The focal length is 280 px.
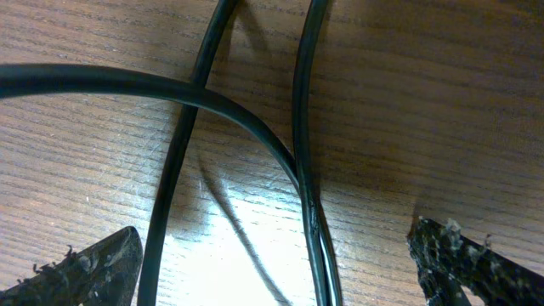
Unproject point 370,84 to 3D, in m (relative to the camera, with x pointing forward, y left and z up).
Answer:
(0.087, -0.032, 0.021)

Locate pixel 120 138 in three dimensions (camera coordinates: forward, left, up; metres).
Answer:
(0.100, 0.055, 0.005)

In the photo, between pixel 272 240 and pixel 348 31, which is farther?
pixel 272 240

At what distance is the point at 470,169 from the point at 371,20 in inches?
2.33

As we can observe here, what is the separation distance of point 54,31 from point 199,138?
5.9 cm

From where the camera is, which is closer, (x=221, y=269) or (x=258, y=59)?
(x=258, y=59)

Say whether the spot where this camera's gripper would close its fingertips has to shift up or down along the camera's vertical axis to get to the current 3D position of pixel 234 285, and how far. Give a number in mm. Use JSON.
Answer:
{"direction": "down", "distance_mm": 20}

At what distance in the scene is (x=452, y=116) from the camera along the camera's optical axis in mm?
88

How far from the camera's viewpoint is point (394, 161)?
93mm

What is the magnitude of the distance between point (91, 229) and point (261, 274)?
0.238 feet

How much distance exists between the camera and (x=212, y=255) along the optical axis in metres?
0.111

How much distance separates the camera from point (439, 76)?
8.5cm

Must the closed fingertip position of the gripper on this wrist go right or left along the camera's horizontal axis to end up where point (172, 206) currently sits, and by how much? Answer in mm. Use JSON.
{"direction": "left", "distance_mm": 37}

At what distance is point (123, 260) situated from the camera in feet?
0.282

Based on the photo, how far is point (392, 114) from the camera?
0.089 meters

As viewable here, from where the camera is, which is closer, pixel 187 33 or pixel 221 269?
pixel 187 33

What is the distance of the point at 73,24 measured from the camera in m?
0.090

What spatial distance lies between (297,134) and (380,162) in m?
0.030

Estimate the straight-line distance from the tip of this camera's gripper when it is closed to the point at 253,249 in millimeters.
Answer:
15

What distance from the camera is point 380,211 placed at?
0.099 meters

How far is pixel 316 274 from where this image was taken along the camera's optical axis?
0.349 feet

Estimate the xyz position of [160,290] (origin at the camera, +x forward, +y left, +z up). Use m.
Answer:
(0.118, 0.047, -0.060)

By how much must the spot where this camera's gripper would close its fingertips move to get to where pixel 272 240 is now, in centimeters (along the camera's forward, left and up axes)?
(1.2, -0.1, 0.0)

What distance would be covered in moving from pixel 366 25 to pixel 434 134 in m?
0.042

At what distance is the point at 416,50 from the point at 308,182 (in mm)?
53
